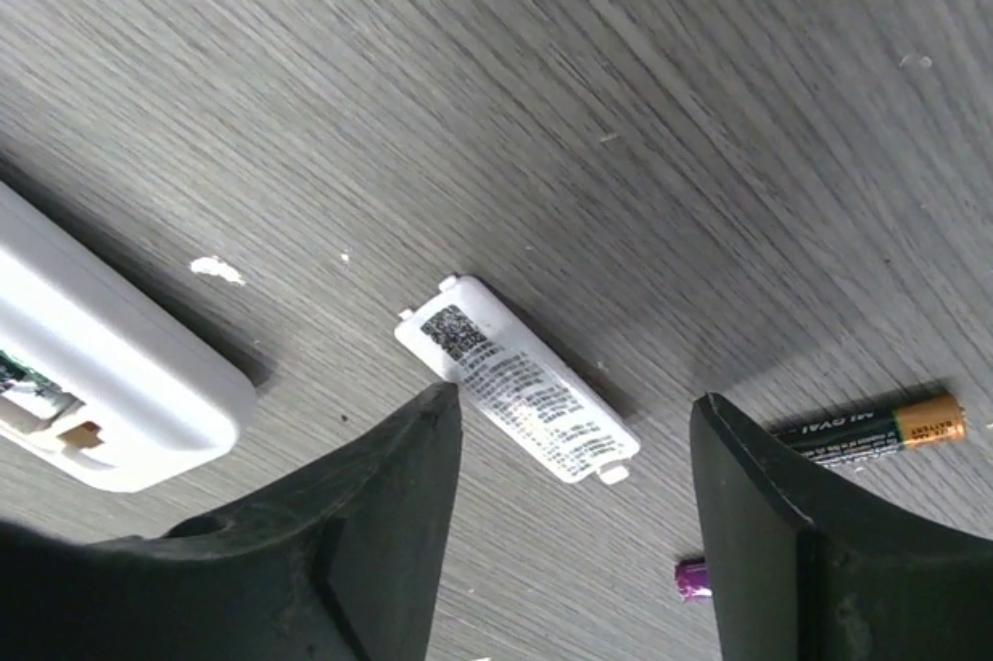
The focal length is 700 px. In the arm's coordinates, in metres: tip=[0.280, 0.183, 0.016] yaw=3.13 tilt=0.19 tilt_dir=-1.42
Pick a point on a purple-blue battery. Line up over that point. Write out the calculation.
Purple-blue battery: at (691, 591)
Where the gripper would land: (573, 397)
Offset right in the image ≈ 0.033 m
Offset up in the image ≈ -0.077 m
Image right, in the arm's axes = (cos(yaw), sin(yaw)) = (cos(3.13), sin(3.13)) = (-1.000, 0.012)
Image up, in the arm's axes = (-sin(yaw), cos(yaw)) = (-0.012, -1.000)
Move = offset right × image right + offset up × image up = 0.033 × (-1.000, 0.012) + (-0.077) × (-0.012, -1.000) = (-0.032, 0.077) m
Goal = tip + move = (0.280, 0.183) + (-0.032, 0.077) = (0.248, 0.260) m
Length of the move = √((-0.032)² + 0.077²) = 0.083 m
Lined up before the move (within 0.02 m)? 0.083 ≥ 0.02, so no
